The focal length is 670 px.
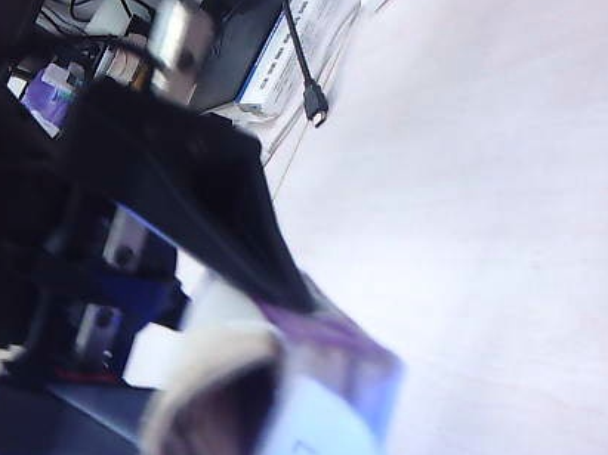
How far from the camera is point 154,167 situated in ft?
0.557

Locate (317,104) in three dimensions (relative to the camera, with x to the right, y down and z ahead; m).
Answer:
(0.011, -0.106, 0.588)

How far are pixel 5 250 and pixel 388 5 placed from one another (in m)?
0.465

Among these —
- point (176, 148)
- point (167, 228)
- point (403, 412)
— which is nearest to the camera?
point (167, 228)

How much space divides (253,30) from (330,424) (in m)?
0.784

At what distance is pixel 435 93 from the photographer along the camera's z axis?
1.492 feet

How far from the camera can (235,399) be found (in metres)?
0.097

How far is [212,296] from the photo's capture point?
0.448 ft

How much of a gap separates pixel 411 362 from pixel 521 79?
0.168 metres

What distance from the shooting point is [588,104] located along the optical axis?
0.335m

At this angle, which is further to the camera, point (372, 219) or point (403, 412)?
point (372, 219)

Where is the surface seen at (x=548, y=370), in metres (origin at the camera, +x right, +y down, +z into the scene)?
(0.099, 0.058, 0.280)

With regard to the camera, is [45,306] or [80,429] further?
[45,306]

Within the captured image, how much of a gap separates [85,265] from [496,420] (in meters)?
0.189

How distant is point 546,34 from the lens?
387 millimetres

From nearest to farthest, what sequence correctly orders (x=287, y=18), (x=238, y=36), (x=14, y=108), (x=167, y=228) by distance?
(x=167, y=228)
(x=14, y=108)
(x=287, y=18)
(x=238, y=36)

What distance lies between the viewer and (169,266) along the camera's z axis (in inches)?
8.56

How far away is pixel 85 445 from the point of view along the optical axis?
161 millimetres

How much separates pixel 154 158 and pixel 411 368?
219 millimetres

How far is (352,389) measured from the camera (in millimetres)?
101

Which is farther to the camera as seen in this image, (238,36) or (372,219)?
(238,36)

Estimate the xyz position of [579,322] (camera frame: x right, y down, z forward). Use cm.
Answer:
(11.0, 3.9, 27.9)

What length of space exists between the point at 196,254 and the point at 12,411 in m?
0.073
